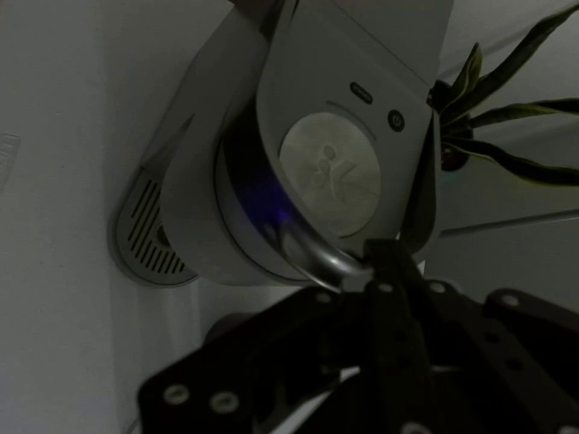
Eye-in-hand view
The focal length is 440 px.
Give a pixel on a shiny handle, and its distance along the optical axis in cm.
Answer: x=309, y=254, 18.5 centimeters
